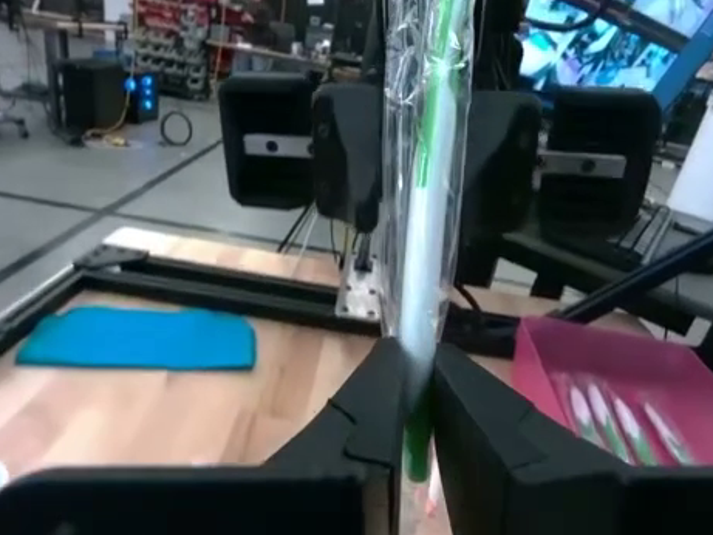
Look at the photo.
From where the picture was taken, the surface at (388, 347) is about 102 mm away.
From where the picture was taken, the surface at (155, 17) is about 4815 mm away.
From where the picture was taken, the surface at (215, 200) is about 3258 mm away.
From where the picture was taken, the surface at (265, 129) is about 229 mm away.
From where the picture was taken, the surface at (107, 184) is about 3190 mm away.
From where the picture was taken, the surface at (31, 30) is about 4059 mm away.
